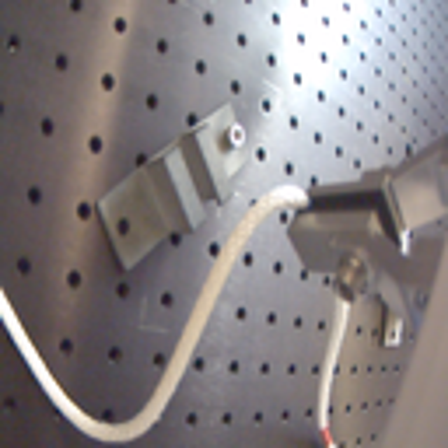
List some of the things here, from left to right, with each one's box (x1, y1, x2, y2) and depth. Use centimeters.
1. metal bracket: [98, 105, 248, 270]; 17.0 cm
2. metal bracket: [382, 304, 402, 346]; 30.1 cm

